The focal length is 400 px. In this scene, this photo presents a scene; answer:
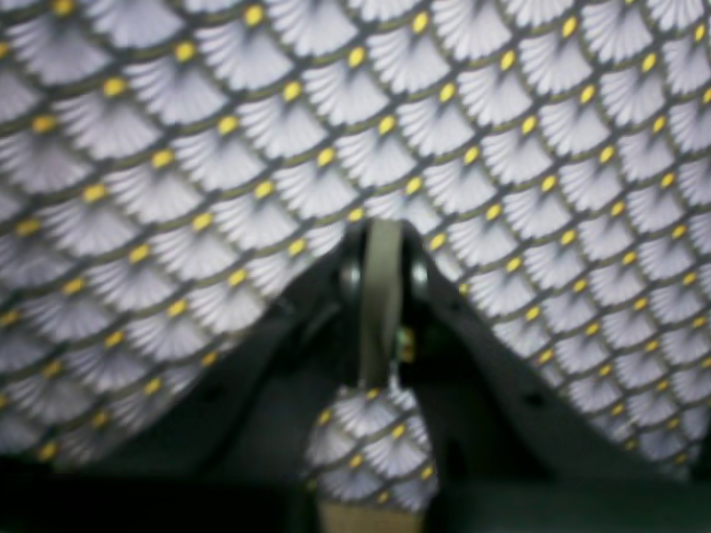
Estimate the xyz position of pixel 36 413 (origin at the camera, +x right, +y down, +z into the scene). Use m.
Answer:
(-0.138, 0.064, 0.178)

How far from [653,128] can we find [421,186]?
0.110 m

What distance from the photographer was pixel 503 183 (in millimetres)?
175

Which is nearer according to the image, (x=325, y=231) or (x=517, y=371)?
(x=517, y=371)

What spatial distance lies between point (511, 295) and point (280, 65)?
0.141 metres

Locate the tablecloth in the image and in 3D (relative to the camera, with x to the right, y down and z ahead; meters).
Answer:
(187, 186), at (-0.066, -0.032, 0.162)

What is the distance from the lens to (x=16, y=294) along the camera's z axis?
0.165m

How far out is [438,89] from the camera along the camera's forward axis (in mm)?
163

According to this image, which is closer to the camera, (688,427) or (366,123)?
(366,123)

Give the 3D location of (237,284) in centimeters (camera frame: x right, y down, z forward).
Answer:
(-5.1, 0.8, 17.5)

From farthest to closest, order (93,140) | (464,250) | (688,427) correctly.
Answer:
(688,427) → (464,250) → (93,140)

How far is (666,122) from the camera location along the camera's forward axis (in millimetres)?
176

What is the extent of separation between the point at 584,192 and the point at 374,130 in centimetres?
10.1

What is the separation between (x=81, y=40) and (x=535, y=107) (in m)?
0.175

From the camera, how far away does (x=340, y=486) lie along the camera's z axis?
20.6 centimetres

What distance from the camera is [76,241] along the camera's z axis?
0.533 feet

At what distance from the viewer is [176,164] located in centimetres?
16.0

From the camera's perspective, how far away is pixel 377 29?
15.5 cm
